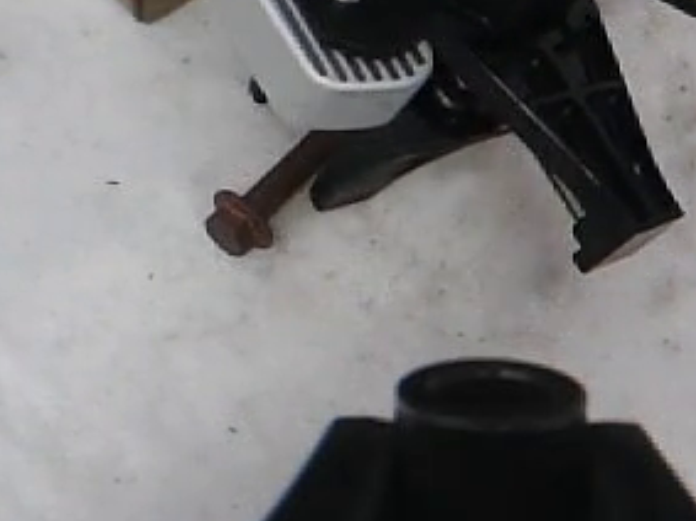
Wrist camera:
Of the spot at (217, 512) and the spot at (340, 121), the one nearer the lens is the spot at (340, 121).
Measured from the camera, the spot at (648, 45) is 0.375 m away.
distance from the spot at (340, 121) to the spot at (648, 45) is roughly 0.187 m
